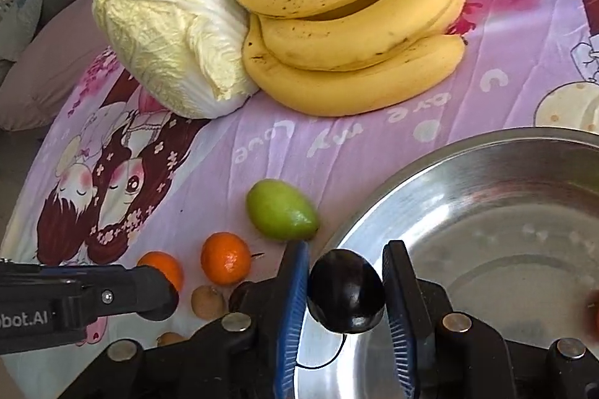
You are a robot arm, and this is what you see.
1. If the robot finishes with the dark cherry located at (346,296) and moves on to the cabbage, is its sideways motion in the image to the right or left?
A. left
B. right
A
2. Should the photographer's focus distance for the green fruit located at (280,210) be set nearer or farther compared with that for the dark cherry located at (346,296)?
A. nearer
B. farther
B
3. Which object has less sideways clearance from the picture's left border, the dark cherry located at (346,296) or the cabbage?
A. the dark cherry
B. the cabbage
B
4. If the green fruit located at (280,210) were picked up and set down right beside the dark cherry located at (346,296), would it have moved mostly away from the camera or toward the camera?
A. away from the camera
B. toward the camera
B
